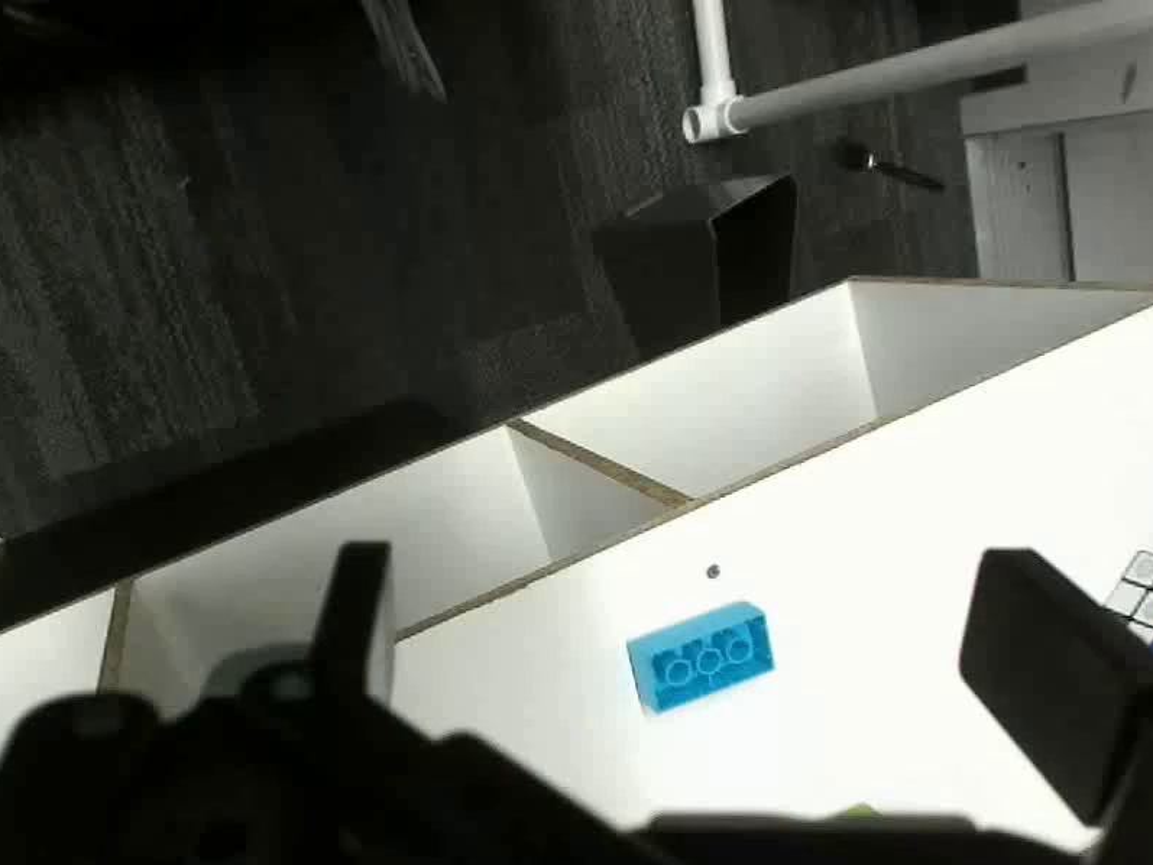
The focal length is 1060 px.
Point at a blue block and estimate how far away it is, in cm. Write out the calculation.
Position in the image: (705, 653)
Edges: (635, 680), (767, 632)
Span in pixels = sqrt((767 - 635)^2 + (680 - 632)^2) = 140 px
Real span ≈ 7.0 cm
Distance from the camera = focal length * real span / span in pixels = 1060 * 7.0 / 140 = 53.0 cm
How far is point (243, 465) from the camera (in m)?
1.234
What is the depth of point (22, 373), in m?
1.149
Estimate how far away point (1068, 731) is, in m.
0.134
